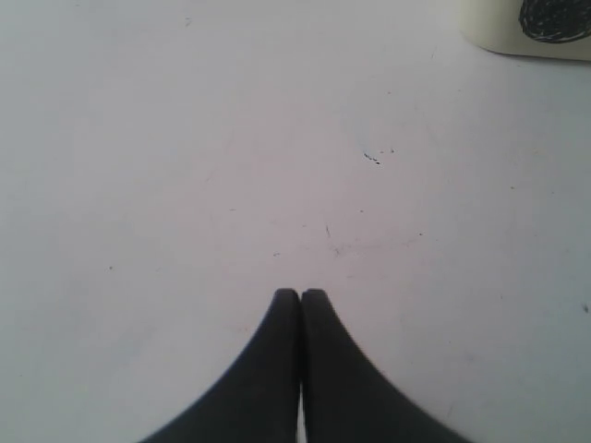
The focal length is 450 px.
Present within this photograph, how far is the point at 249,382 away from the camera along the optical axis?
75 millimetres

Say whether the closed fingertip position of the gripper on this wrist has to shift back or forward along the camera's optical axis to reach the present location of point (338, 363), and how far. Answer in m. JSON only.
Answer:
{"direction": "back", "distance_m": 0.039}

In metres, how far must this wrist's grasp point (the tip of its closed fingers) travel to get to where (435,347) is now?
0.128

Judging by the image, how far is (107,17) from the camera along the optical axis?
0.471 metres

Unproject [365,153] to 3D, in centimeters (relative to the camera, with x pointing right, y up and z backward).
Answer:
(5.0, 3.3, -31.6)

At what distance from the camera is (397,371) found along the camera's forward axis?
0.215 metres

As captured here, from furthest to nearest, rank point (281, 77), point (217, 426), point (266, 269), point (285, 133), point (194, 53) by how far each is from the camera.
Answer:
point (194, 53)
point (281, 77)
point (285, 133)
point (266, 269)
point (217, 426)

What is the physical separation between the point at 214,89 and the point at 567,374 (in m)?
0.305

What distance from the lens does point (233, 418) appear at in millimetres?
64

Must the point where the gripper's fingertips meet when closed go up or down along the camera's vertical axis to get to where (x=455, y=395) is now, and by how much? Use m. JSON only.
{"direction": "down", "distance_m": 0.056}

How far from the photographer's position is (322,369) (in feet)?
0.259

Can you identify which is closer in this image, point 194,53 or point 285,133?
point 285,133

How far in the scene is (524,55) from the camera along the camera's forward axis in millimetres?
382

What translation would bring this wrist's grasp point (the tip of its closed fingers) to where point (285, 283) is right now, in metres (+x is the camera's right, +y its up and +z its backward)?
(-0.006, -0.013, -0.129)

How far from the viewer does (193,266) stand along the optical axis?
259 mm

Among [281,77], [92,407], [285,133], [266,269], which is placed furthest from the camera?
[281,77]

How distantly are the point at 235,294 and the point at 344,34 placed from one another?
28.4 centimetres

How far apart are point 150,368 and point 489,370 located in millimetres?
161

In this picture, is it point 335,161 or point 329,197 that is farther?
point 335,161

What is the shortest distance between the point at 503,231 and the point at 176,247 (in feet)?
0.628

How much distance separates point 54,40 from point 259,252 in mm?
334

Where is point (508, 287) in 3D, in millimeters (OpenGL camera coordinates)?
(113, -46, -242)

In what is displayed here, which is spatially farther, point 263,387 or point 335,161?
point 335,161

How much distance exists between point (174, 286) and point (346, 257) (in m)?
0.097

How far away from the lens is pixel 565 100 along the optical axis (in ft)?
1.136

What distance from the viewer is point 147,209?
0.289 metres

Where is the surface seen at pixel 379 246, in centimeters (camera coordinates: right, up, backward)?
(4.9, -2.7, -26.3)
